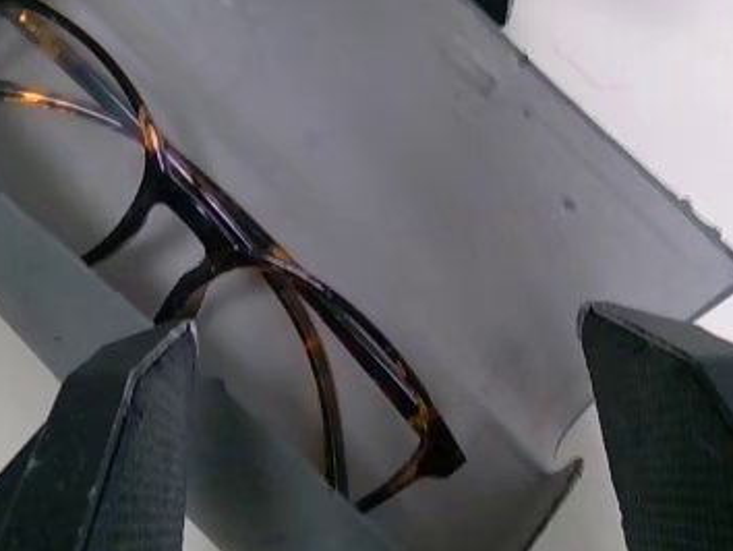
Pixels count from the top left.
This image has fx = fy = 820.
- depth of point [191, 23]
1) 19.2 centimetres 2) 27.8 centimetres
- 1
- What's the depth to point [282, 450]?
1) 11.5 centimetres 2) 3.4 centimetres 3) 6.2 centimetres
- 1
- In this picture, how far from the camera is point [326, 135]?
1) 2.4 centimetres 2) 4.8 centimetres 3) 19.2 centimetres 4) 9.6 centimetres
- 3
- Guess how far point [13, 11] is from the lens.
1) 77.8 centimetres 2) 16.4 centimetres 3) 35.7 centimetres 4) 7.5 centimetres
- 2
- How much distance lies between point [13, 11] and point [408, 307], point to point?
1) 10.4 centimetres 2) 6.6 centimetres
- 1
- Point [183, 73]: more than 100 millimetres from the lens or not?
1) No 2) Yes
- 2
